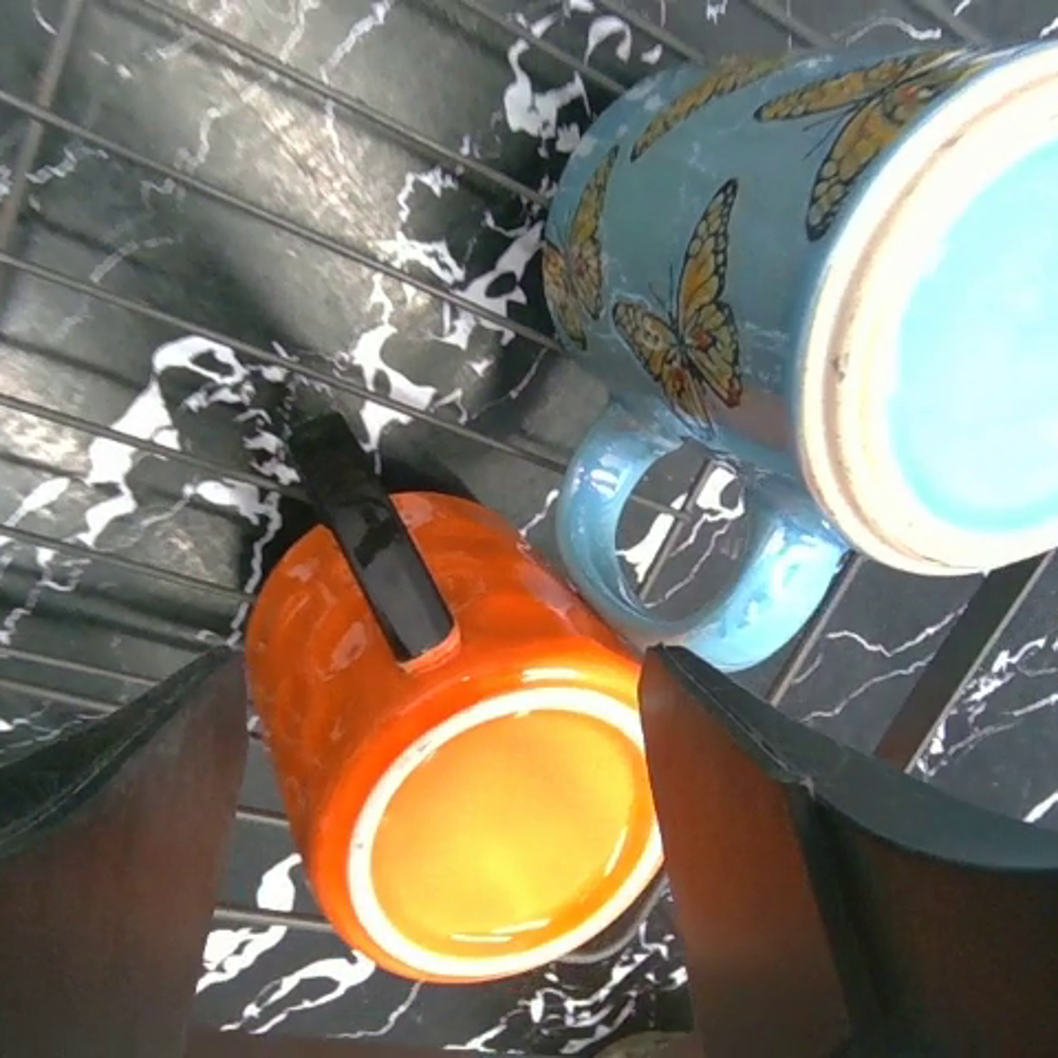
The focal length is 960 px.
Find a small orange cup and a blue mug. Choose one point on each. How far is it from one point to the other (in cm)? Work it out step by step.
Small orange cup: at (439, 671), depth ≈ 17.9 cm
Blue mug: at (900, 252), depth ≈ 13.2 cm
Difference in the image plane ≈ 9.2 cm
Depth difference = 17.9 - 13.2 = 4.7 cm
Distance = √(difference in the image plane² + depth difference²) = √(9.2² + 4.7²) = 10.3 cm
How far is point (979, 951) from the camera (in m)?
0.05
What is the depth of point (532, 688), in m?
0.18
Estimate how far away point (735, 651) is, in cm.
17.9
